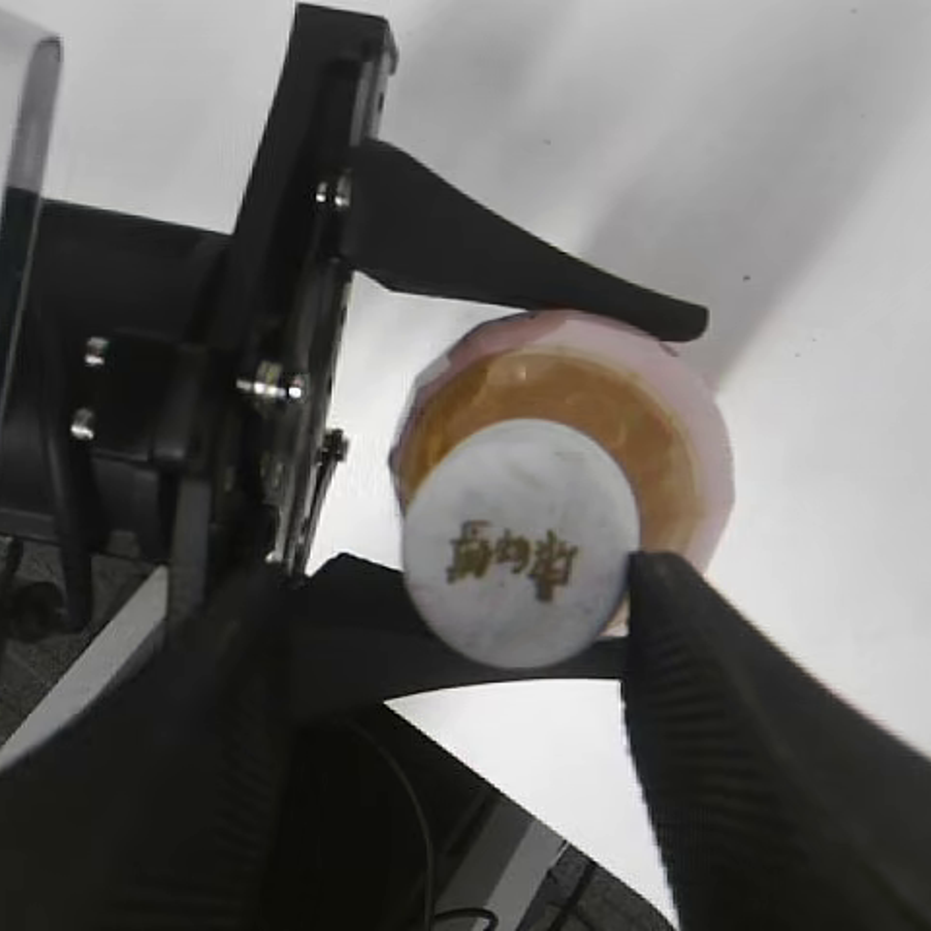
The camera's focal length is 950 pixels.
- How far is the white cap at (x=522, y=528) from where the picture was taken? No need to be exact.
- 12 centimeters
- Is the gripper's aim off the white cap at (x=522, y=528) by no more than 3 centimeters?
- yes
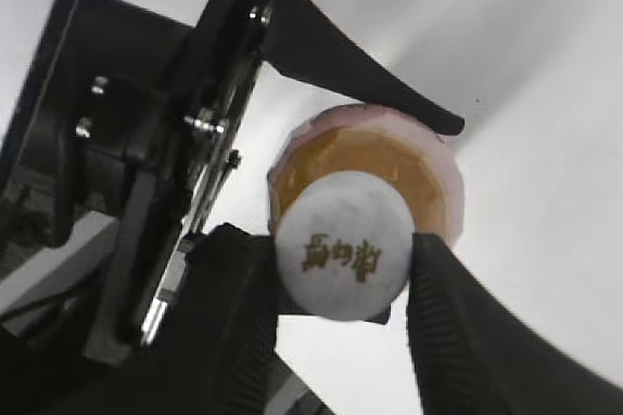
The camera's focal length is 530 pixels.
- How far is the white cap at (x=343, y=237) from where the picture was taken? No need to be exact.
- 11 centimeters
